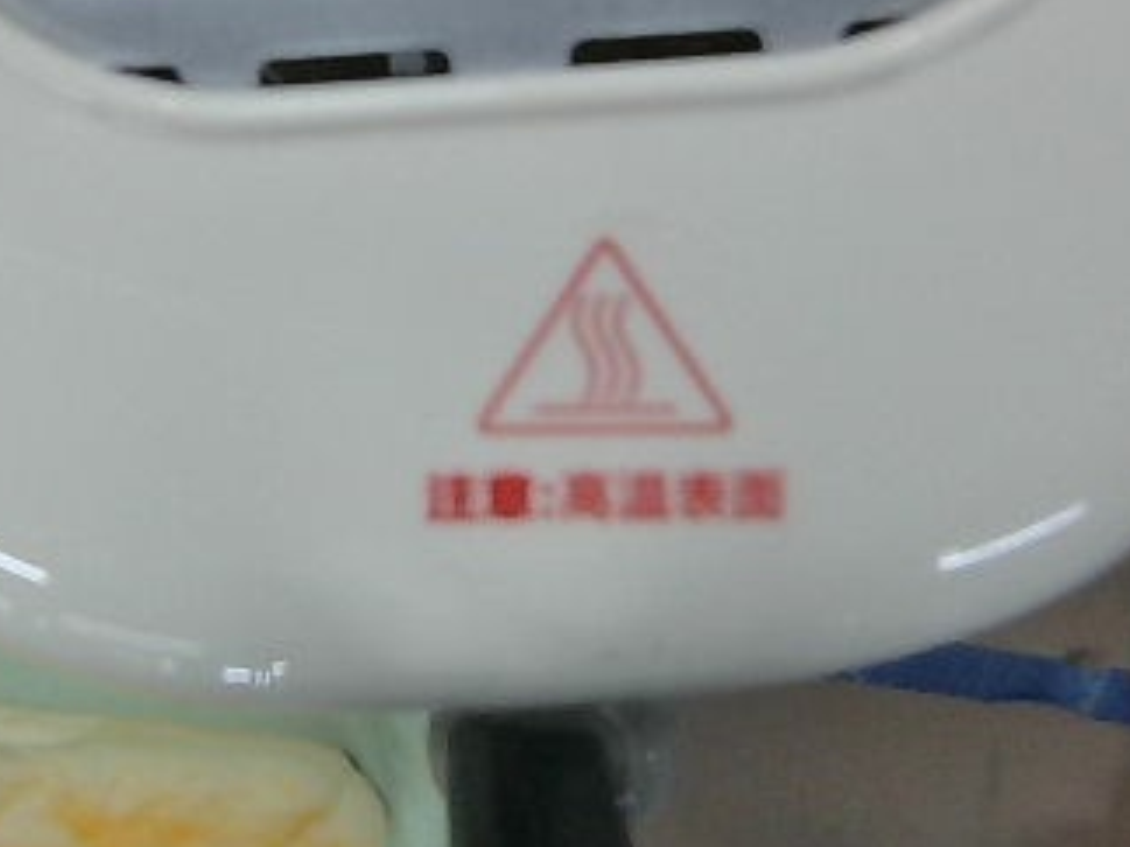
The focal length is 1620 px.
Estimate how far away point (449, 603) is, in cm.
11.6
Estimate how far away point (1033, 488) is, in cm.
11.6
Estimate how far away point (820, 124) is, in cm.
11.1
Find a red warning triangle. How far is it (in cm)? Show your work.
Position in the image: (599, 369)
Edges: (605, 239), (605, 432)
Size in pixels = 432 - 239 = 193 px
Actual size ≈ 1.3 cm
Distance from the camera = focal length * actual size / size in pixels = 1620 * 1.3 / 193 = 10.9 cm
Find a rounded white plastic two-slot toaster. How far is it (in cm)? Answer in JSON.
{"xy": [330, 225], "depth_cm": 11.1}
